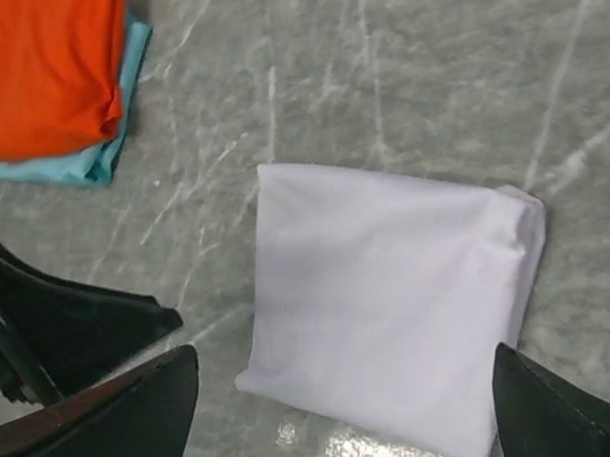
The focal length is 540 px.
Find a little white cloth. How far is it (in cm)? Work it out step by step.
Position in the image: (394, 279)
Edges: (377, 430), (405, 177)
Span in the image = sqrt((405 - 377)**2 + (430 - 177)**2) = 255 px
Physical span ~ 19.0 cm
Distance from the camera = focal length * physical span / span in the image = 540 * 19.0 / 255 = 40.2 cm
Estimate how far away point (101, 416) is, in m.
0.10
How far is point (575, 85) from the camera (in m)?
0.38
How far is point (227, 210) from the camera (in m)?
0.51
